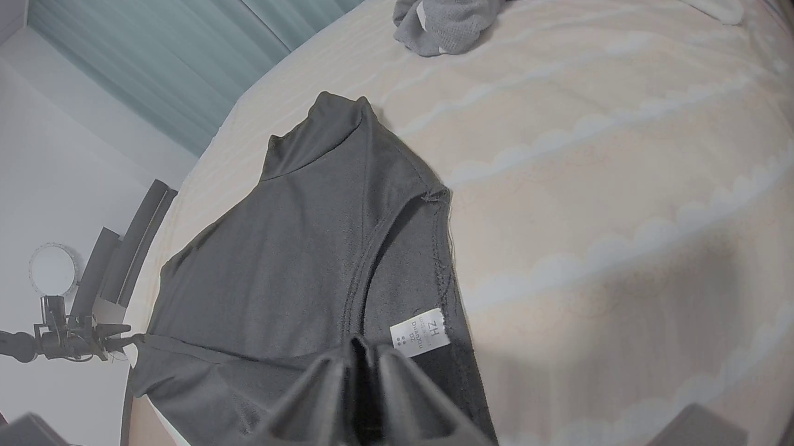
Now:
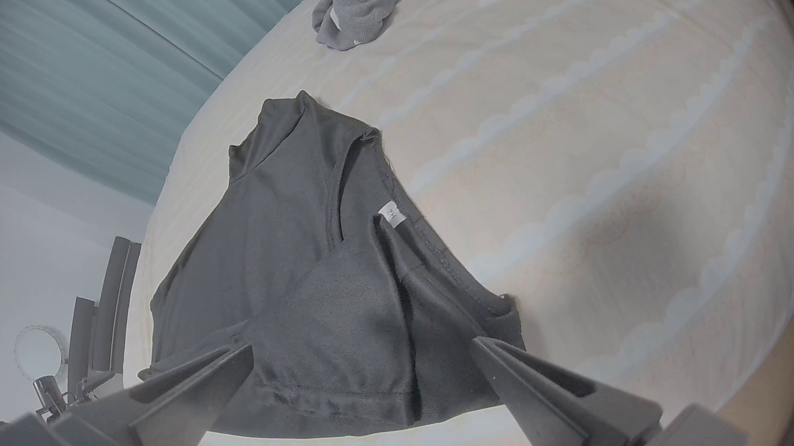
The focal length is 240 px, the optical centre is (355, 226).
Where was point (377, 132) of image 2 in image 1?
[446, 193]
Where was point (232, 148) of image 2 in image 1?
[273, 139]
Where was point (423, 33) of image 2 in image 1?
[532, 64]
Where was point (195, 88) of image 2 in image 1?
[261, 54]
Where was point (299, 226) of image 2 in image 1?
[317, 278]
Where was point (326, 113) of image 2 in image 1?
[385, 138]
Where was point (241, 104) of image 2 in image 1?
[299, 86]
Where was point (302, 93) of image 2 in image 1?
[363, 100]
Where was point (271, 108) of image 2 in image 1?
[325, 104]
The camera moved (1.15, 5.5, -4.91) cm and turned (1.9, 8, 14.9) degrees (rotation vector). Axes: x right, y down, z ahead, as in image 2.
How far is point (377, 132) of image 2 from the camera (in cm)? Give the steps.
Match in image 1: (446, 193)
Lens distortion: small
With the camera's turn undone = (446, 193) rotated by (-1.9, -8, -14.9) degrees = (400, 185)
Parallax in y = 185 - 132 = 53 px
Pixels from centre = 185 - 226 = -41 px
Depth = (focal length * move down - pixels from centre * move ahead) / parallax = (240 * 5.5 - (-41) * (-4.91)) / 53 = (1320 - 201.31) / 53 = 1118.69 / 53 = 21.1 cm
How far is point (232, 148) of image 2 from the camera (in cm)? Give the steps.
Match in image 1: (273, 139)
Lens distortion: too large to triangulate
Depth: about 37.5 cm
